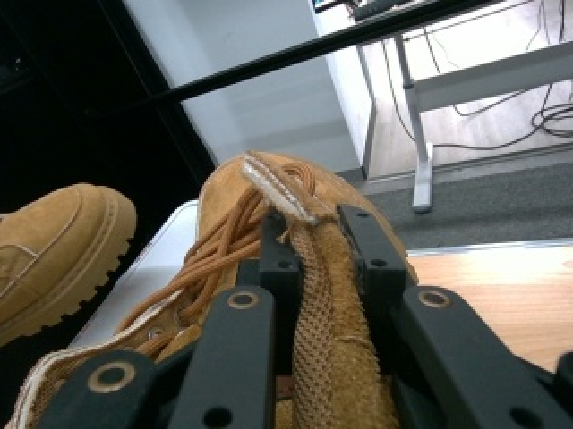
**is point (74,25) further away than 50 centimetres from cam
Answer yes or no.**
yes

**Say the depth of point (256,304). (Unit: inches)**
approx. 2.8 inches

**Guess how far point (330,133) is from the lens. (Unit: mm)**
approx. 1804 millimetres

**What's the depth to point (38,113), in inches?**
approx. 50.8 inches

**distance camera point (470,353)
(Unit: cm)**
approx. 5.8 centimetres

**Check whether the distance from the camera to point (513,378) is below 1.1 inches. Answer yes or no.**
no

